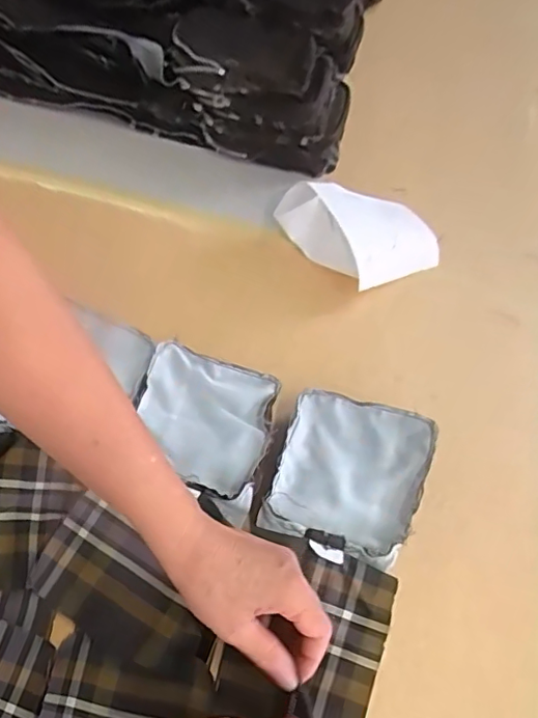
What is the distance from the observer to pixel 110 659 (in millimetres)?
366

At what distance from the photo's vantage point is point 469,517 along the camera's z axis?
20.48 inches

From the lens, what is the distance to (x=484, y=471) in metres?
0.543

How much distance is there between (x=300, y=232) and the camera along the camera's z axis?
23.94 inches

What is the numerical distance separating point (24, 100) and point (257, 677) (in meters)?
0.614

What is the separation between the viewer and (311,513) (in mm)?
457

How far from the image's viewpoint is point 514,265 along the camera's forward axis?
2.237ft

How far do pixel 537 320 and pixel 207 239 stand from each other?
32.2 cm

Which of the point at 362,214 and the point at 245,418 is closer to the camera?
the point at 245,418

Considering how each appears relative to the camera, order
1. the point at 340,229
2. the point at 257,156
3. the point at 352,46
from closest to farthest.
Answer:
1. the point at 340,229
2. the point at 257,156
3. the point at 352,46

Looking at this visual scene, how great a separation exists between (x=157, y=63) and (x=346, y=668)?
0.589 metres

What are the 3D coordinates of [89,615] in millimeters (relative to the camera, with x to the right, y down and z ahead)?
(-129, 188, 376)

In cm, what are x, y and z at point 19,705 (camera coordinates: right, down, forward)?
(-17.0, 24.0, 33.4)

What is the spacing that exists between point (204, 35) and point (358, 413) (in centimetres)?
43.9

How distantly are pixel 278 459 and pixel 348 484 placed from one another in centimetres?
6.1

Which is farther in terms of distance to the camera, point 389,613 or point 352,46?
point 352,46

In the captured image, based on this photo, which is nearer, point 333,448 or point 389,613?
point 389,613

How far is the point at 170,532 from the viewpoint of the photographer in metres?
0.330

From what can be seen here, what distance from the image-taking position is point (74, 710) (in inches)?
13.24

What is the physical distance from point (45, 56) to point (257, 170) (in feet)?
0.823

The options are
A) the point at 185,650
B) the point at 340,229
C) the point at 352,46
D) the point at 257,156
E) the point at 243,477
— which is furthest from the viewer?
the point at 352,46

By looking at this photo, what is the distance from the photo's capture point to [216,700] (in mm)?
371

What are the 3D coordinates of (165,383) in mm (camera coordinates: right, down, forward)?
(-91, 25, 491)
